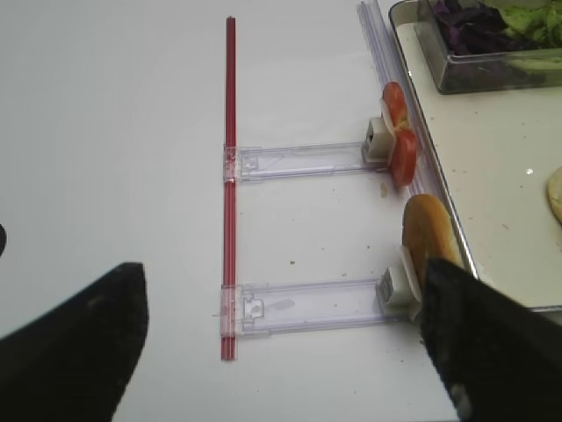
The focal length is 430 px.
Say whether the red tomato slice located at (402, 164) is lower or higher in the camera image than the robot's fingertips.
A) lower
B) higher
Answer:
B
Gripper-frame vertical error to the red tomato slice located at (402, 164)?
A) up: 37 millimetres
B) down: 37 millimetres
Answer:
B
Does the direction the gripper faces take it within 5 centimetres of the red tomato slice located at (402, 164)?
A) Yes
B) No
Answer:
B
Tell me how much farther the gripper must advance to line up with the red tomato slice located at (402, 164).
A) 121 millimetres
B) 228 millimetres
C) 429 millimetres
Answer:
B
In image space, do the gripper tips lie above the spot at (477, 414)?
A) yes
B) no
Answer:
A
